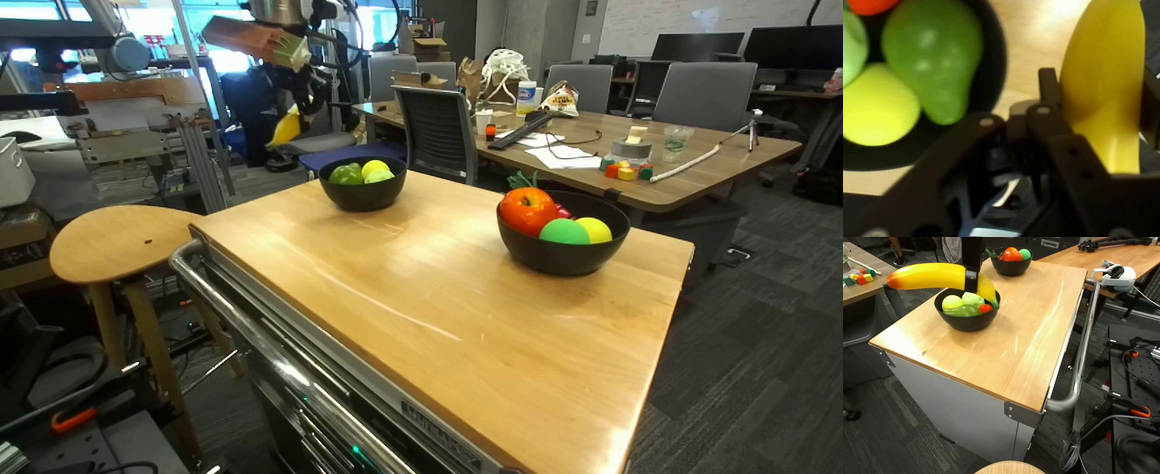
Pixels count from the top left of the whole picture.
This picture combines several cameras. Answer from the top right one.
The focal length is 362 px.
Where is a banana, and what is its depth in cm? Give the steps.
Location: (1105, 52)
Opposite edges: (1064, 58), (1144, 65)
Apparent span = √((1144 − 1064)² + (65 − 58)²) = 80 px
True span ≈ 3.4 cm
Distance = focal length × true span ÷ apparent span = 362 × 3.4 ÷ 80 = 15.4 cm
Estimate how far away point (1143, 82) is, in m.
0.154
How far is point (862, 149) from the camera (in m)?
0.272
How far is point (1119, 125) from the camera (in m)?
0.144
